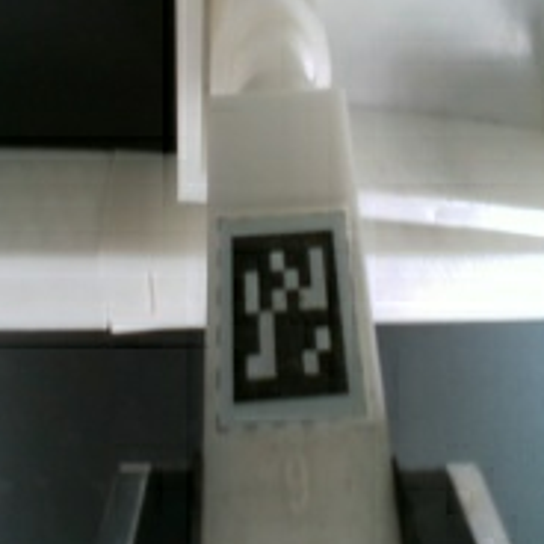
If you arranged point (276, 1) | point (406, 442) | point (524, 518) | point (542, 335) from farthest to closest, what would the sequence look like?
point (524, 518) → point (406, 442) → point (542, 335) → point (276, 1)

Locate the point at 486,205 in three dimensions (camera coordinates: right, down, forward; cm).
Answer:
(7.6, -1.3, 16.7)

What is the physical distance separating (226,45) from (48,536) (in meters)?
0.255

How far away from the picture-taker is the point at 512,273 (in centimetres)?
17.4

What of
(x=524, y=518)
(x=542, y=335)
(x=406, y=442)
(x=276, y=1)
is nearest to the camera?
(x=276, y=1)

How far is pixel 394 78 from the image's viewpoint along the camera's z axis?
0.172 metres

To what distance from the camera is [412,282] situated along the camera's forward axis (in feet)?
0.571

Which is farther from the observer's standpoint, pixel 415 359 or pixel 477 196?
pixel 415 359

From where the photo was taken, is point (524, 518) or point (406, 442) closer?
point (406, 442)

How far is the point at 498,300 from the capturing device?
0.585 ft

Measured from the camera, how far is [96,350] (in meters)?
0.223

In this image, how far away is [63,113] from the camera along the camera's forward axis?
16.7cm

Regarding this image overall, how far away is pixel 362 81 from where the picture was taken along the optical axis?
171 millimetres

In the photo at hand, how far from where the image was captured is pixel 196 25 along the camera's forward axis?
11.8cm

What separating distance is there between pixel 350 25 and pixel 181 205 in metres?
0.069

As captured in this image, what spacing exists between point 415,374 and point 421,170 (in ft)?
0.319

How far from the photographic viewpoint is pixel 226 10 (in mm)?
111

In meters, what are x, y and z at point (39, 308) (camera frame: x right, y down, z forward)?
(-0.079, 0.007, 0.159)

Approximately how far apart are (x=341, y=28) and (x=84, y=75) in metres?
0.090

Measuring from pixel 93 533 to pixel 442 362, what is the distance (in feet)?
0.707

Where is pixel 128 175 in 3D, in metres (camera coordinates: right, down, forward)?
(-0.052, -0.020, 0.168)

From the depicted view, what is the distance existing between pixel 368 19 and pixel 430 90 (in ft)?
0.104

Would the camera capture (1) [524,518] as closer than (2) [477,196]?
No
